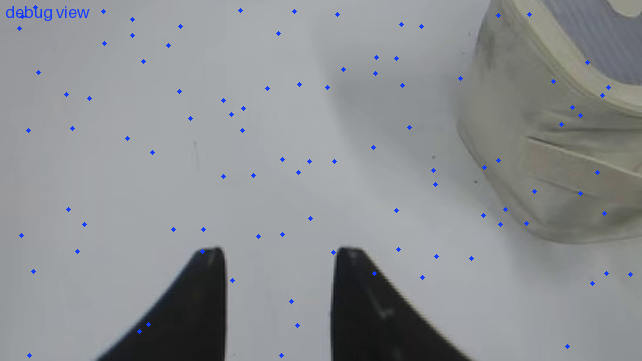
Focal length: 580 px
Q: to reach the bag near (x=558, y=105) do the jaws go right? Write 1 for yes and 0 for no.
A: 1
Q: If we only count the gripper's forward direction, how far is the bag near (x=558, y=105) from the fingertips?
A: 21.5cm.
